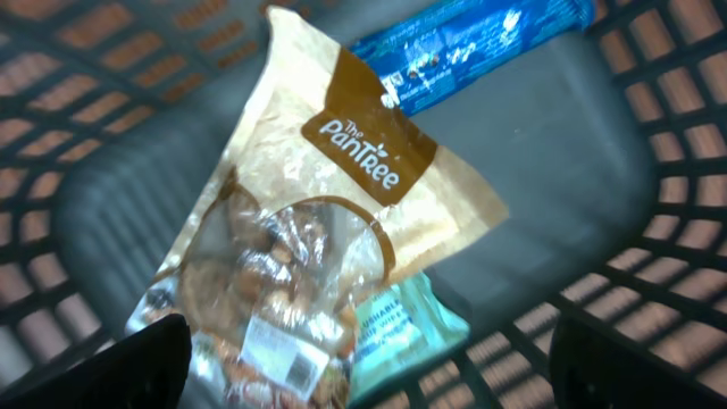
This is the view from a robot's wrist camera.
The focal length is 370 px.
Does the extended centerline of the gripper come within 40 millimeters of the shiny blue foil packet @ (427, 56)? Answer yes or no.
no
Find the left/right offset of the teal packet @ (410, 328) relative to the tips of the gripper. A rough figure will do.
right: 29 millimeters
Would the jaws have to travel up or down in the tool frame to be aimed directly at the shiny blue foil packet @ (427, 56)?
up
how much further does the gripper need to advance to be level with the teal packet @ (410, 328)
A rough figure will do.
102 millimeters
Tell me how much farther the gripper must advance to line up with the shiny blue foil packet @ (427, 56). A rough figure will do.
154 millimeters
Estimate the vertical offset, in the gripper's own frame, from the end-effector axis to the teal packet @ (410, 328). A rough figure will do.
down: 98 millimeters
